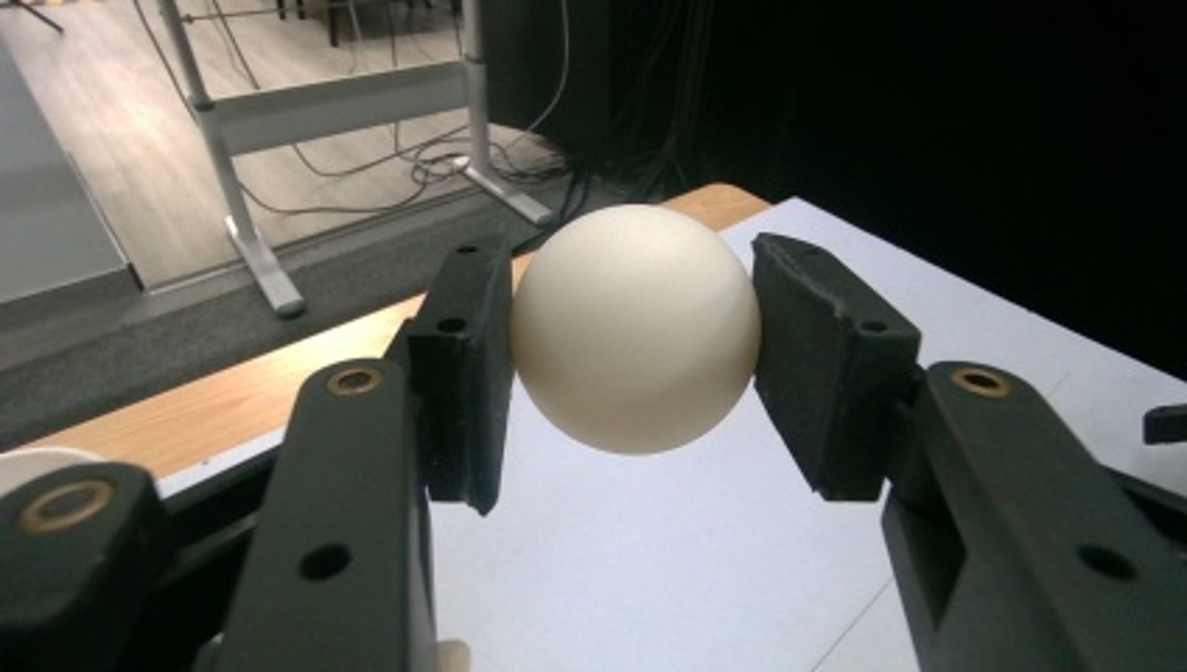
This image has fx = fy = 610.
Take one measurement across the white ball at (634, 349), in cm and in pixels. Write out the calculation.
Physical size ≈ 4.6 cm
Opposite edges: (634, 205), (634, 452)
Size in pixels = 452 − 205 = 247 px
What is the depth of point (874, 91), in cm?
128.6
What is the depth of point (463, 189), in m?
2.147
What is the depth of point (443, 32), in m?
3.499
